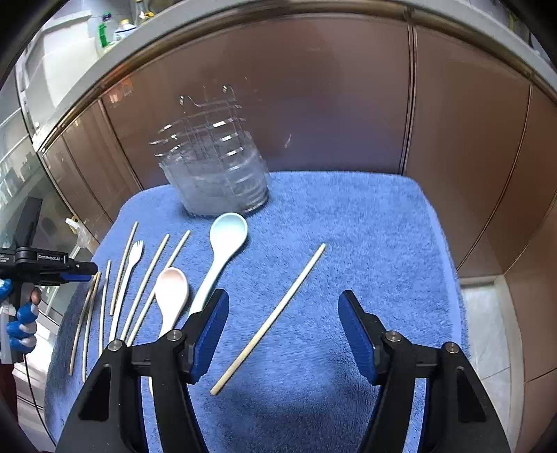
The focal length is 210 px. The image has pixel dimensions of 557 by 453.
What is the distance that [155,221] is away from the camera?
325mm

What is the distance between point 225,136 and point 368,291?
0.24 meters

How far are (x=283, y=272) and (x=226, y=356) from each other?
10.4 cm

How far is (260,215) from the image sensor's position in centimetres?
28.9

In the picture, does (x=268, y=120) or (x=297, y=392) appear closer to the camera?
(x=297, y=392)

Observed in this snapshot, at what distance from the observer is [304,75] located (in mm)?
232

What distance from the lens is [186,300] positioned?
202 millimetres

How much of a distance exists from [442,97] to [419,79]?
0.159ft

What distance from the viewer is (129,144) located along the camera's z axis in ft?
1.10

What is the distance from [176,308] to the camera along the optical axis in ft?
0.65

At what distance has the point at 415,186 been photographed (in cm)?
28.5

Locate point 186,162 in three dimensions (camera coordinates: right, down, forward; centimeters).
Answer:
(-12.4, -9.6, 24.2)

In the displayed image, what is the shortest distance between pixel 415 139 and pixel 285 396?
37.9cm

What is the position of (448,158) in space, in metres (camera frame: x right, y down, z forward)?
(0.291, -0.139, 0.276)

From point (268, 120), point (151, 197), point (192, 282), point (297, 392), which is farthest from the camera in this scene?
point (151, 197)

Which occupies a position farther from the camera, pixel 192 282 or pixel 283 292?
pixel 192 282

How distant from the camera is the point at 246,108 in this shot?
279 mm

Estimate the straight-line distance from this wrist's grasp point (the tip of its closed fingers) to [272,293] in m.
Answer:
0.08

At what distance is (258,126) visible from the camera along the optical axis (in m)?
0.30

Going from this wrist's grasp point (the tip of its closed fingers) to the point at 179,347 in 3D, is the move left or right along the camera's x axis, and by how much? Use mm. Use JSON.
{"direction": "left", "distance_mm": 41}

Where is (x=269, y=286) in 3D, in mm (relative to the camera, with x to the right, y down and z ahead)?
(-15, 50, 215)

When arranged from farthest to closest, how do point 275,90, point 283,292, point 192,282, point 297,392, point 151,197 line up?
point 151,197, point 275,90, point 192,282, point 283,292, point 297,392

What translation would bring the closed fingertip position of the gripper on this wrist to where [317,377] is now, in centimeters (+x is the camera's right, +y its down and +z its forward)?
(2.7, 7.9, 1.9)

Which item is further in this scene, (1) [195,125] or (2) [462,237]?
(2) [462,237]

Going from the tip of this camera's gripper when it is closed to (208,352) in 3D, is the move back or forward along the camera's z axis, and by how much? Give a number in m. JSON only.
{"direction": "back", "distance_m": 0.053}

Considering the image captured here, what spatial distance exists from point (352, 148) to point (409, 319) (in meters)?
0.26

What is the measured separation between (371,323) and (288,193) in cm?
25.1
